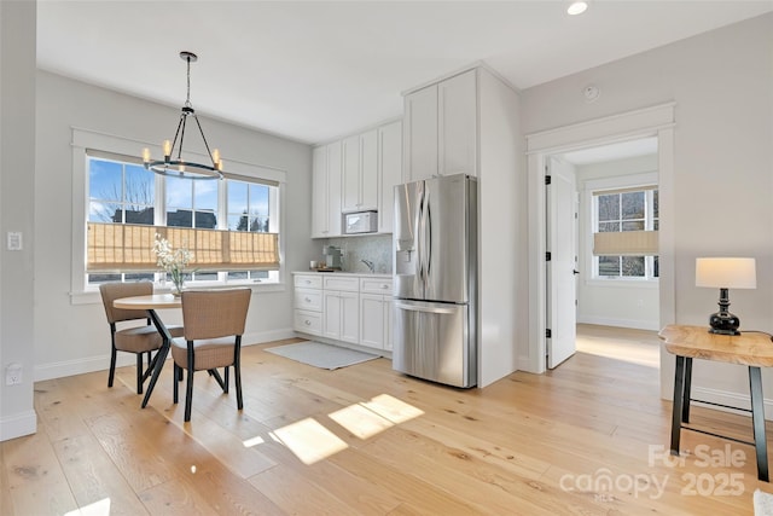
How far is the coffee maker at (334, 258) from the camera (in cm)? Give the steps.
Endpoints: (332, 245), (333, 270)
Physical size ≈ 36.6 cm
Size in pixels = √((333 − 332)² + (270 − 245)²) = 25 px
Focal length ≈ 380 px
Depth = focal length × physical size ÷ size in pixels = 380 × 36.6 ÷ 25 = 556.3 cm
